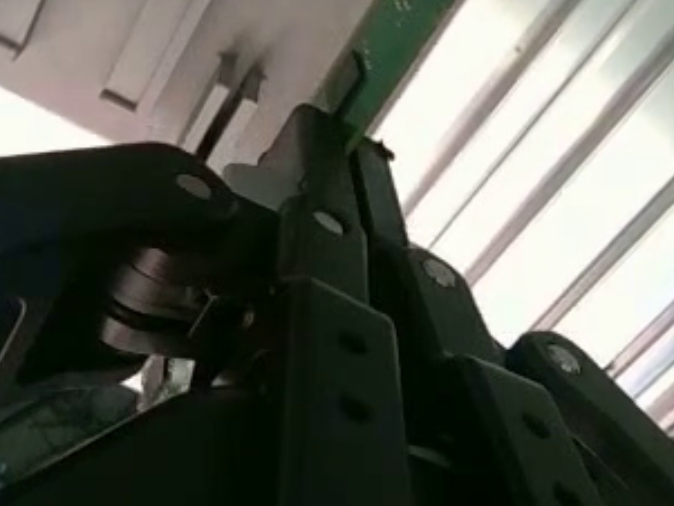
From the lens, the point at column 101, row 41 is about 29.0 centimetres away.
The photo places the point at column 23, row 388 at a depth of 10.1 centimetres.
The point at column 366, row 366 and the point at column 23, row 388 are 4.0 centimetres apart.
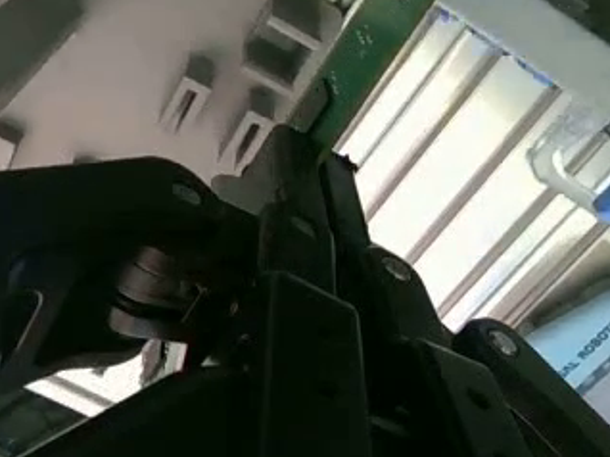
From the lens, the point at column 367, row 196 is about 43.8 centimetres away.
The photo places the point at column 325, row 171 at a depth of 15.8 centimetres.
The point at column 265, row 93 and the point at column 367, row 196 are 8.7 centimetres apart.
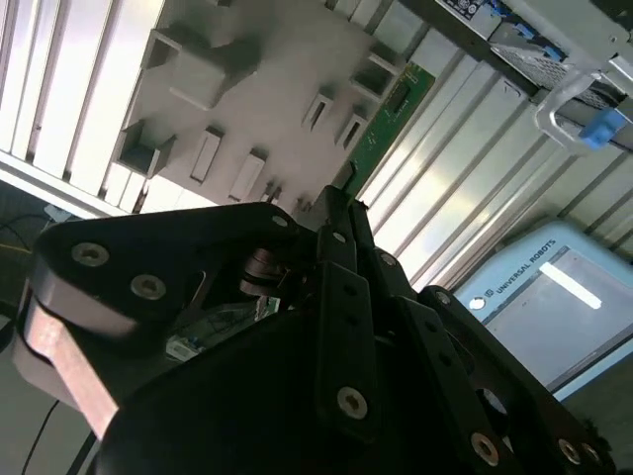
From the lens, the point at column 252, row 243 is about 10.7 centimetres away.
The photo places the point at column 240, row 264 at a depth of 11.2 centimetres.
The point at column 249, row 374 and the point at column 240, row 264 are 4.6 centimetres apart.
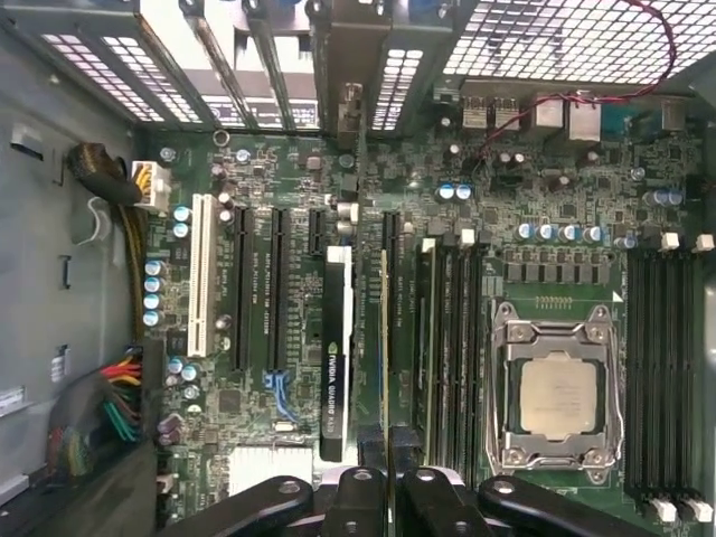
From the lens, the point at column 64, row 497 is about 15.7 centimetres away.
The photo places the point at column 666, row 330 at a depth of 25.4 centimetres.
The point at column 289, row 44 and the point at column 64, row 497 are 18.1 centimetres apart.
